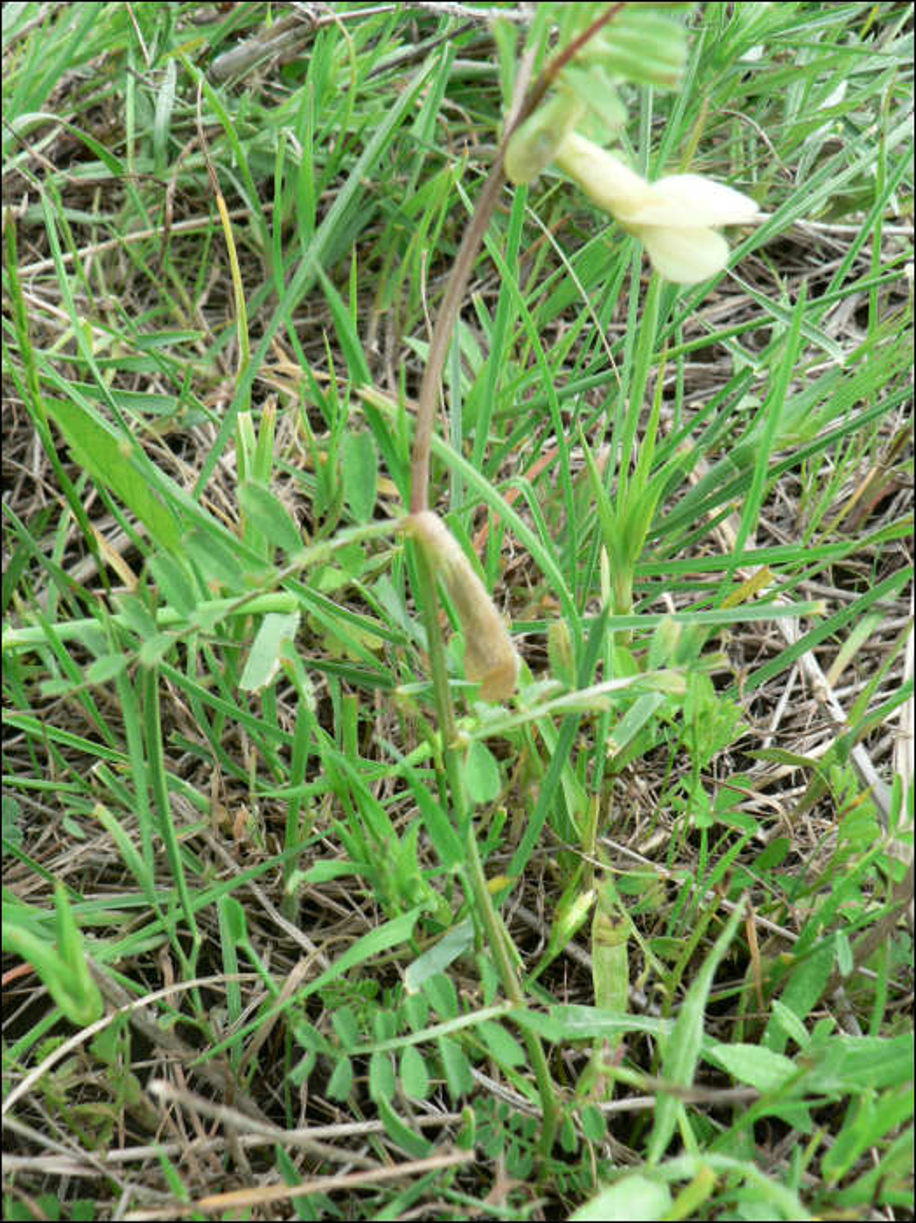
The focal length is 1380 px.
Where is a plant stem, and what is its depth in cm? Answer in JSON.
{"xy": [472, 856], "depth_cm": 20.2}
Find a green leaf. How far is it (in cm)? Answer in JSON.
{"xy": [686, 1042], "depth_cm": 18.4}
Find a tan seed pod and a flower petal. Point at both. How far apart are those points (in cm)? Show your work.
Tan seed pod: pixel (471, 610), depth ~ 18.8 cm
Flower petal: pixel (698, 205), depth ~ 17.9 cm
Offset across the image ~ 6.0 cm
Depth offset = 18.8 - 17.9 = 0.9 cm
Straight-line distance = sqrt(offset across the image**2 + depth offset**2) = sqrt(6.0**2 + 0.9**2) = 6.1 cm
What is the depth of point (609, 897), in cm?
23.6
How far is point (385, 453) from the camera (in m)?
0.203
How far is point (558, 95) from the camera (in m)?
0.168
